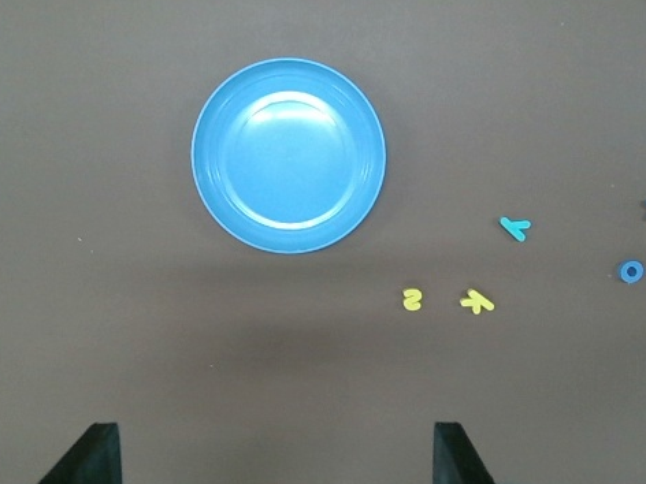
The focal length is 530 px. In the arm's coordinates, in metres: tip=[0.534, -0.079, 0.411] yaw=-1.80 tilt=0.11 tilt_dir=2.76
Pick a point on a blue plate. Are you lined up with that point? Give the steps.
Blue plate: at (289, 157)
Going straight down, the gripper lands at: (309, 215)
Gap right in the image ≈ -0.019 m
Gap up in the image ≈ 0.061 m
Image right, in the arm's axes = (cos(yaw), sin(yaw)) = (cos(-1.80), sin(-1.80)) = (-0.227, -0.974)
Image up, in the arm's axes = (-sin(yaw), cos(yaw)) = (0.974, -0.227)
Move = gap right · image right + gap up · image up = -0.019 · (-0.227, -0.974) + 0.061 · (0.974, -0.227) = (0.064, 0.005) m
Goal = tip + move = (0.534, -0.079) + (0.064, 0.005) = (0.598, -0.074) m
Distance to move = √(0.064² + 0.005²) = 0.064 m
Lined up (within 0.02 m)? 0.064 ≥ 0.02, so no
